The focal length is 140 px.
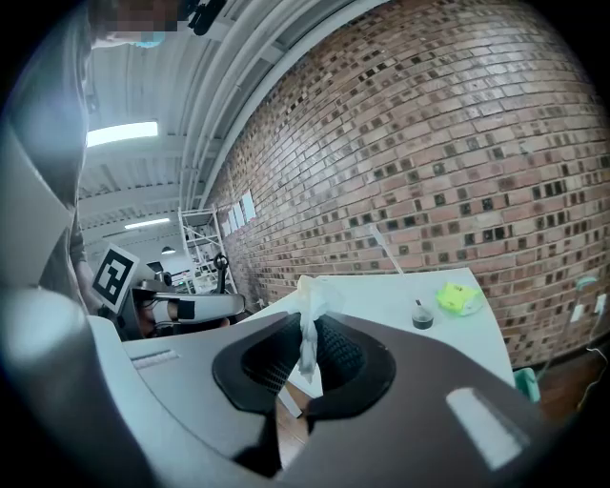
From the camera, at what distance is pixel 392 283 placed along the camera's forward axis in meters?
0.533

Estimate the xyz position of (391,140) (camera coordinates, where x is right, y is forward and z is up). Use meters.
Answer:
(0.375, 0.502, 0.440)

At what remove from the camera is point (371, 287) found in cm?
56.6

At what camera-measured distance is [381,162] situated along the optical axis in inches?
21.92

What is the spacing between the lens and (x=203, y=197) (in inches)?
113.49

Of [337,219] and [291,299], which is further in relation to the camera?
[337,219]

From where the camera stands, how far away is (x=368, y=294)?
51.6 centimetres

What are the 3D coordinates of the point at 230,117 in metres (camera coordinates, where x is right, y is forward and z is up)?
(-1.072, 1.507, 1.729)

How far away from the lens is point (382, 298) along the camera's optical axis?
1.500 ft

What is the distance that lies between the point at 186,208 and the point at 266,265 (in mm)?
3370

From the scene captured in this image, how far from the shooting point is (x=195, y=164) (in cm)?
178.9

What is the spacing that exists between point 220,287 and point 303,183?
114.8cm

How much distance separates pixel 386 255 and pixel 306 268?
55.8 centimetres

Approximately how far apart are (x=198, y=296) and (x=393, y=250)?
708 millimetres

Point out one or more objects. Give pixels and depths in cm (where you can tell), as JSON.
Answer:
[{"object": "yellow-green tissue pack", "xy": [458, 298]}, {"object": "white tissue", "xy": [309, 314]}, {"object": "small dark round cap", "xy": [420, 317], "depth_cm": 25.5}]

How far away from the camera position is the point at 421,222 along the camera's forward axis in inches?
19.72

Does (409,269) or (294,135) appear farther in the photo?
(294,135)

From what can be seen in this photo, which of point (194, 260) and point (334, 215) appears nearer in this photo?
point (334, 215)
